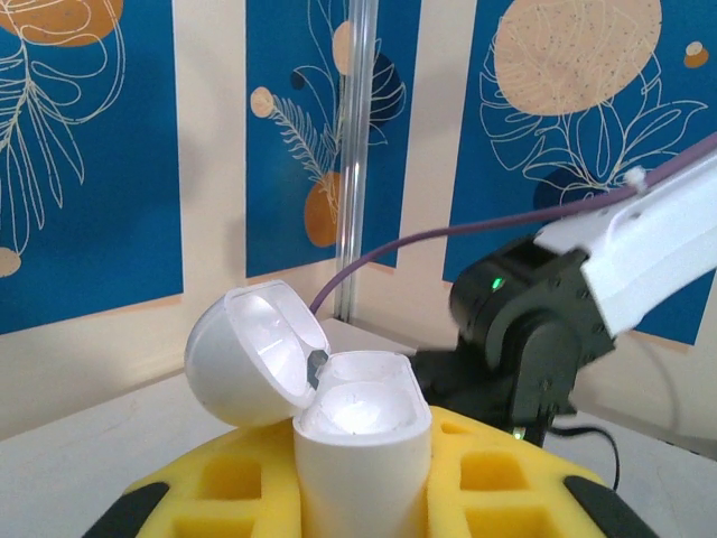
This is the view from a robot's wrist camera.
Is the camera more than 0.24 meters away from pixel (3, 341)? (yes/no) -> yes
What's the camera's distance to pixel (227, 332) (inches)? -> around 2.6 inches
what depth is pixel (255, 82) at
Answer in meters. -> around 0.732 meters
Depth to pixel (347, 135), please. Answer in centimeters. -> around 93.2 centimeters
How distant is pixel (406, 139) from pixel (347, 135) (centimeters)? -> around 13.0 centimeters
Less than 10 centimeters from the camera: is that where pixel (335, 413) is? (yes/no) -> yes
